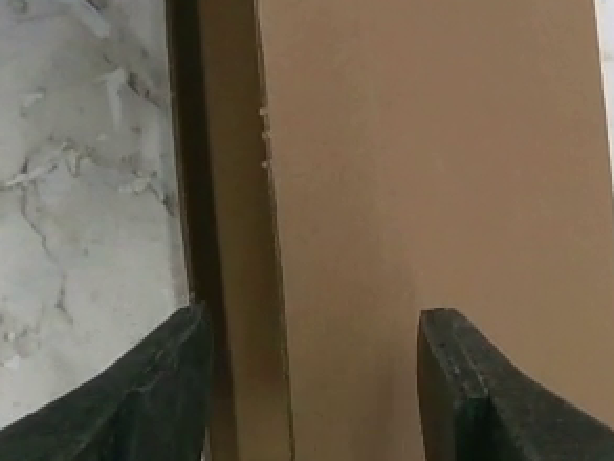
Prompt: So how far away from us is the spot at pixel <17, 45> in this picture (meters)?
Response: 0.27 m

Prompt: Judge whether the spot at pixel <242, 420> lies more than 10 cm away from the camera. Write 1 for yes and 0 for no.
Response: 1

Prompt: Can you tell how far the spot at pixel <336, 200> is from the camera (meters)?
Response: 0.16 m

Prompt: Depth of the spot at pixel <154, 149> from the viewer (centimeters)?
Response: 27 cm

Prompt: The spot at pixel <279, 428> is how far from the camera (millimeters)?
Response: 266 mm

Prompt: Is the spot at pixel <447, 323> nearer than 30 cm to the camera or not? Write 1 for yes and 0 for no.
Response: 1

